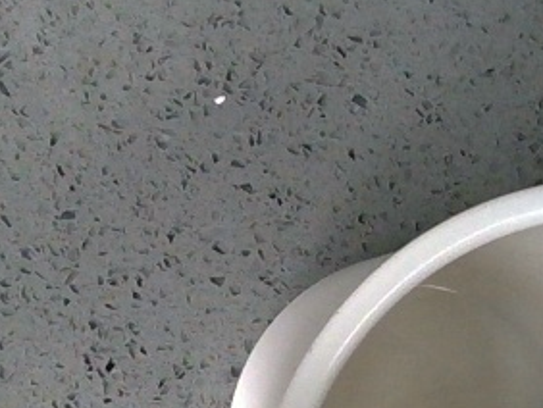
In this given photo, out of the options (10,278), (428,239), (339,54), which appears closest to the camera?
(428,239)

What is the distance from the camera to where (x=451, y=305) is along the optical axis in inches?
7.13

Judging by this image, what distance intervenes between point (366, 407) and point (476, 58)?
0.288ft

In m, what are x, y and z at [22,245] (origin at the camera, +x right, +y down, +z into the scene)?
(-0.058, 0.009, 0.172)

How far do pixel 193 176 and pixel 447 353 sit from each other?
7.1 centimetres

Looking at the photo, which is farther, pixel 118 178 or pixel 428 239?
pixel 118 178

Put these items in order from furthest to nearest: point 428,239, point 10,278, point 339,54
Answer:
point 339,54, point 10,278, point 428,239

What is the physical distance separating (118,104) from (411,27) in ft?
0.240

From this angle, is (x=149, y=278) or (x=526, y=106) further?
(x=526, y=106)

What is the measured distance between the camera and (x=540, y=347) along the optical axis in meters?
0.182

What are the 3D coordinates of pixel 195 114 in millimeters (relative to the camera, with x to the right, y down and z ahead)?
(-18, -21, 183)

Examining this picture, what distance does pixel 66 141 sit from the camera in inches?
7.00

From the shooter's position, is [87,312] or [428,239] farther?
[87,312]

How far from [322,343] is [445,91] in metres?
0.115

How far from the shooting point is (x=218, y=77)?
0.609 feet

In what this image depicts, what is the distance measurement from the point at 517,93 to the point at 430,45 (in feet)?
0.078

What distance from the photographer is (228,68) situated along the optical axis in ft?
0.612

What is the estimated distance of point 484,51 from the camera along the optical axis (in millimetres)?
196

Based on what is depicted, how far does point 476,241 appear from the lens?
0.095 m

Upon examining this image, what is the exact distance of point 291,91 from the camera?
0.616 ft

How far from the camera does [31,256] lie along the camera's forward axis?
17.2 centimetres

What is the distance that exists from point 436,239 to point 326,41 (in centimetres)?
10.6

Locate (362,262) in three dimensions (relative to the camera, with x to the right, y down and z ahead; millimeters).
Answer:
(21, 14, 181)
